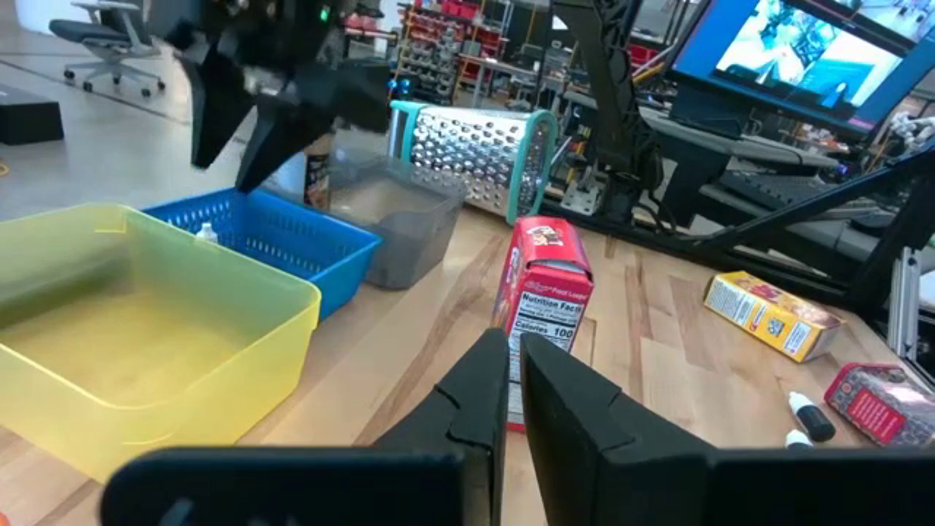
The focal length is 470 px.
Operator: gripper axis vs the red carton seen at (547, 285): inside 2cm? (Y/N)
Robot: N
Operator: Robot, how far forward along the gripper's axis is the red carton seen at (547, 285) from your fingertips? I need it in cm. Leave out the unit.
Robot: 14.9
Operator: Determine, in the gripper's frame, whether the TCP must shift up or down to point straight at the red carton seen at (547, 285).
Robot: down
